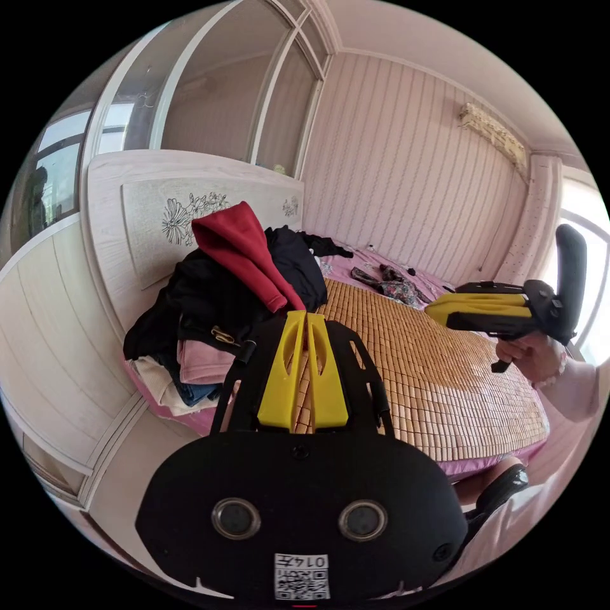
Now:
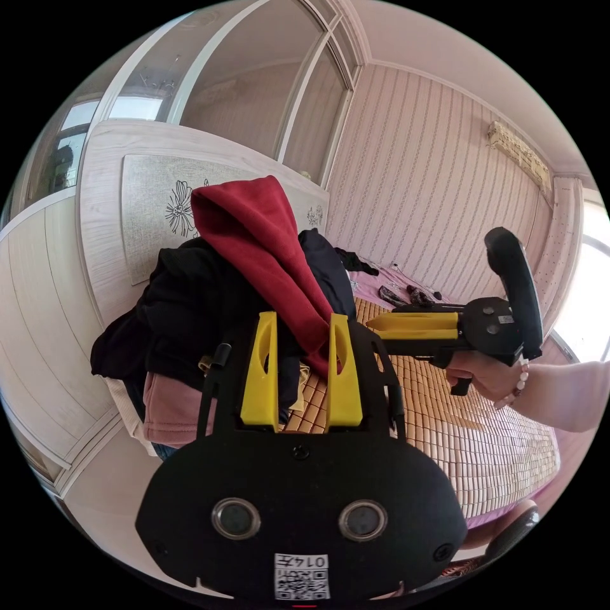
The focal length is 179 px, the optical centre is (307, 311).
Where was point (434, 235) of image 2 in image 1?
[406, 215]
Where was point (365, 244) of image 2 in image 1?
[341, 229]
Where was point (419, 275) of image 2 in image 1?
[394, 254]
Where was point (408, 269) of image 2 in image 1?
[384, 248]
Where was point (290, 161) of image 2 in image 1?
[263, 157]
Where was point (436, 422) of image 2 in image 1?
[397, 375]
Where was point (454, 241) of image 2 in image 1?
[427, 220]
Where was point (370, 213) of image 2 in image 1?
[344, 199]
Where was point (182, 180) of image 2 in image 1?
[172, 198]
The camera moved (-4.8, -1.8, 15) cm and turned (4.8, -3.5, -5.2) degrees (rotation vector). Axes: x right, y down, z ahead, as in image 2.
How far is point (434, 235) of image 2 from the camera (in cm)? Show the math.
Same point in image 1: (406, 215)
Lens distortion: too large to triangulate
Estimated depth ≈ 161.6 cm
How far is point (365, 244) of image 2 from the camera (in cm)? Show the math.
Same point in image 1: (341, 229)
Lens distortion: too large to triangulate
Estimated depth ≈ 197.2 cm
